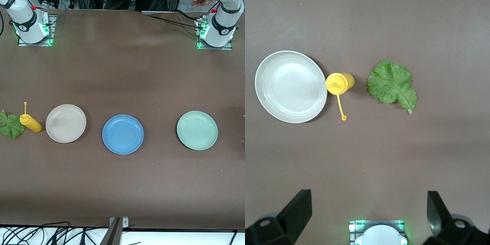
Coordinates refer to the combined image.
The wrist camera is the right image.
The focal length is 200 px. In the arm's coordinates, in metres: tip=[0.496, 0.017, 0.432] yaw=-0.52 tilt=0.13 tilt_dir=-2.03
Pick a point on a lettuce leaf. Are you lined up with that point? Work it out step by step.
Lettuce leaf: at (392, 88)
Where the gripper would land: (377, 108)
Offset right in the picture ≈ 0.042 m
Offset up in the picture ≈ 0.060 m
Picture right, in the arm's axes = (cos(yaw), sin(yaw)) = (cos(-0.52), sin(-0.52)) = (0.868, -0.497)
Picture up, in the arm's axes = (-sin(yaw), cos(yaw)) = (0.497, 0.868)
Move = offset right × picture right + offset up × picture up = 0.042 × (0.868, -0.497) + 0.060 × (0.497, 0.868) = (0.066, 0.031) m
New position = tip + move = (0.496, 0.017) + (0.066, 0.031) = (0.562, 0.048) m
Distance to move = √(0.066² + 0.031²) = 0.073 m
Lined up (within 0.02 m)? 0.073 ≥ 0.02, so no
